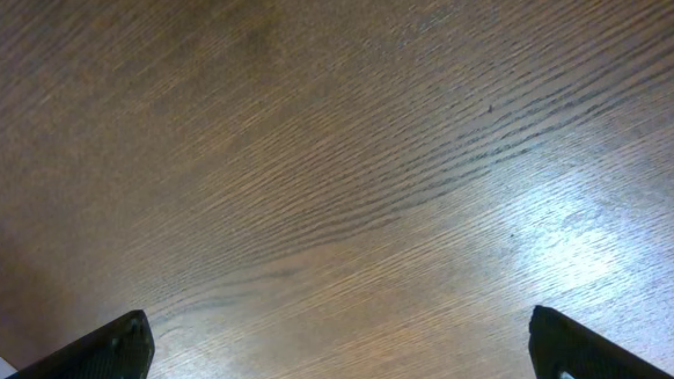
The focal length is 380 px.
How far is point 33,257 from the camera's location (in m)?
0.26

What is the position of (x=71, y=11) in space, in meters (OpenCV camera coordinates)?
(-0.141, -0.095, 0.196)

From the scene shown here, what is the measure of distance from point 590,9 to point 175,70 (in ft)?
0.70

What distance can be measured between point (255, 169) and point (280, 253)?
5.8 cm

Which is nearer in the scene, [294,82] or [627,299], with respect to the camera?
[294,82]

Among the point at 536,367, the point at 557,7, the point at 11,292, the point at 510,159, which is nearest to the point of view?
the point at 536,367

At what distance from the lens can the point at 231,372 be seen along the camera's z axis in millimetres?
286

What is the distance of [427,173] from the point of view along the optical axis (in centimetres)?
21.8

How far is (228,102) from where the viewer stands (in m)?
0.21

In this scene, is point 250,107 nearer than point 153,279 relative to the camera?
Yes

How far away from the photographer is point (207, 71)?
8.02 inches

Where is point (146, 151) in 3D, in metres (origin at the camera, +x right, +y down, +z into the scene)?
(-0.114, -0.023, 0.223)

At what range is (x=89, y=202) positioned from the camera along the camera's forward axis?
238mm

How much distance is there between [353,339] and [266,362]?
70mm

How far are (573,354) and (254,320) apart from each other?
0.738ft

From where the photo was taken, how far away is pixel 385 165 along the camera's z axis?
21.8 centimetres

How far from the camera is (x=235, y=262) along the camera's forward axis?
24.8 cm

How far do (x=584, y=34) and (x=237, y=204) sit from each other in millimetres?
208

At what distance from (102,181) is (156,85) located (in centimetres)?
7.5

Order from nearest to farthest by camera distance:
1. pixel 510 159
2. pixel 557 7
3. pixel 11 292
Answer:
pixel 557 7 → pixel 510 159 → pixel 11 292

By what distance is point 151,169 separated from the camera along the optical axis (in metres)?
0.23

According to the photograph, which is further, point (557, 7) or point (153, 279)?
point (153, 279)

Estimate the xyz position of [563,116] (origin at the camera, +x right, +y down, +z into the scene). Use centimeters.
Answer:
(12.1, -3.9, 20.2)
